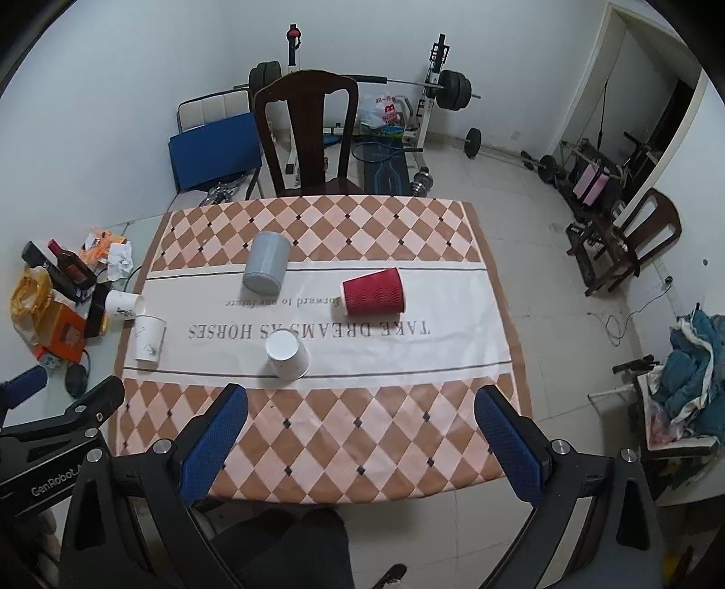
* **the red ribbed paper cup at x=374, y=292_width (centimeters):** 7
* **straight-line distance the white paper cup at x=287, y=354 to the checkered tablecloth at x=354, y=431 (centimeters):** 17
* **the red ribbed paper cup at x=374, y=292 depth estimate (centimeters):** 48
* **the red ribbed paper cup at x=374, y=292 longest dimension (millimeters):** 107
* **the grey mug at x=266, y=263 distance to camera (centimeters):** 49
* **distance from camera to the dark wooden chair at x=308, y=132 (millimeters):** 960
